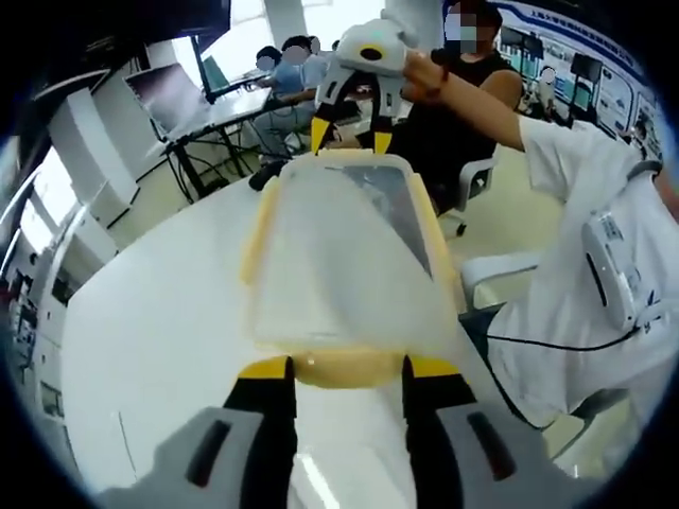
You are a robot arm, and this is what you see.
Find the distance between the spot at pixel (308, 94) and the camera. Answer in cm. Use a full sentence.
The distance between the lens and the spot at pixel (308, 94) is 130.8 centimeters.
Which of the spot at pixel (190, 178) and the spot at pixel (445, 372) is at the front, depth-wise? Use a full sentence.
The nearer to the camera, of the spot at pixel (190, 178) and the spot at pixel (445, 372), is the spot at pixel (445, 372).
need distance the spot at pixel (190, 178) to the spot at pixel (498, 344)
Answer in cm. Use a full sentence.
The spot at pixel (190, 178) and the spot at pixel (498, 344) sit about 97.9 centimeters from each other.
Tell me if the spot at pixel (218, 155) is nearer to the camera than 500 centimeters. Write 1 for yes and 0 for no.
1
What's the depth to the spot at pixel (320, 130)? Answer in cm. Use a full sentence.
The z-distance from the camera to the spot at pixel (320, 130) is 22.5 centimeters.
Does the gap between the lens and the spot at pixel (202, 269) exceed 70 centimeters? Write 1 for yes and 0 for no.
0
What's the distance from my viewpoint to the spot at pixel (498, 344)? Answer in cm. Use a full sentence.
The estimated depth of the spot at pixel (498, 344) from the camera is 34.5 centimeters.
